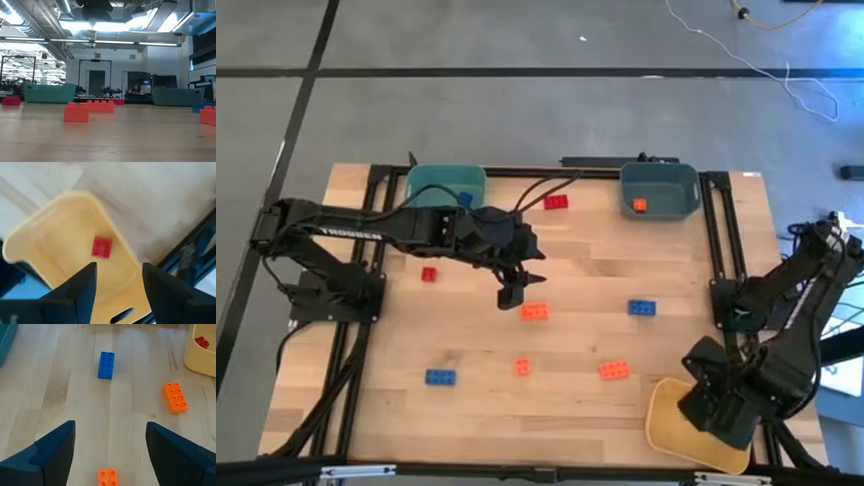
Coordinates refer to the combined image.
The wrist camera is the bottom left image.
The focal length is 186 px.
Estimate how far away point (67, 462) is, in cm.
8.8
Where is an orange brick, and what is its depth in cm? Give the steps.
Position in the image: (107, 482)
Edges: (98, 484), (118, 483)
Span in pixels = sqrt((118 - 98)^2 + (484 - 483)^2) = 20 px
True span ≈ 3.1 cm
Distance = focal length * true span / span in pixels = 186 * 3.1 / 20 = 28.8 cm
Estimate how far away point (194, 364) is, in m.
0.42
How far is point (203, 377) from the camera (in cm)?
43.4
